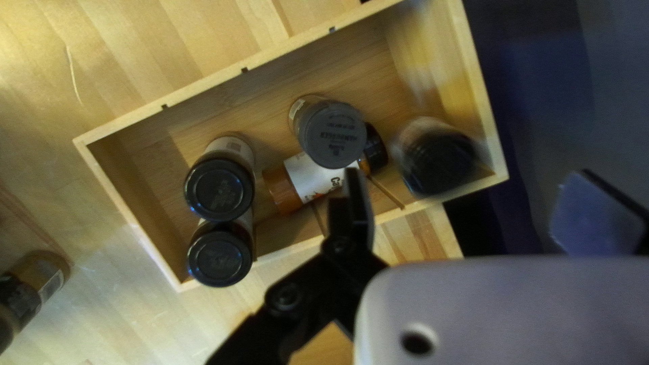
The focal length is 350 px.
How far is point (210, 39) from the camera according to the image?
30.9cm

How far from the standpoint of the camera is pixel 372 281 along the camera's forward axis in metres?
0.09

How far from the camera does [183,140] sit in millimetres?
320

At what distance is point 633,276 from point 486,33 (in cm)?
42.7

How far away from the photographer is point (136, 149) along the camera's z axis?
12.39 inches

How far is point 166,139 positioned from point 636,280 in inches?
12.58

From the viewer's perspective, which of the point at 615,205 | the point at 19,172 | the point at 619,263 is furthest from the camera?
the point at 19,172

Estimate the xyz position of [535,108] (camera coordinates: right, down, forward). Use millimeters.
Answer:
(258, -81, 420)

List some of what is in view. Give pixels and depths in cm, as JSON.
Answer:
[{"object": "blurred black-capped jar", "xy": [436, 162], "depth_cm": 24.8}]

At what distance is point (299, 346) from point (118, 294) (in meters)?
0.33

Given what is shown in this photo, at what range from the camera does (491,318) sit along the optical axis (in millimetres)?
74

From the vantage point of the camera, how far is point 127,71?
30.4 cm

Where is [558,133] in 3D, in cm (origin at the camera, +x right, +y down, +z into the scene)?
(27.7, -5.0, 40.7)

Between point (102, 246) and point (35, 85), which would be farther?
point (102, 246)

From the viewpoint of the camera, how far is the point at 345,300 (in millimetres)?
116

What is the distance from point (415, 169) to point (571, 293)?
174 millimetres

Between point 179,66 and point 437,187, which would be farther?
point 179,66

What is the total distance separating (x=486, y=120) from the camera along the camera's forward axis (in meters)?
0.24
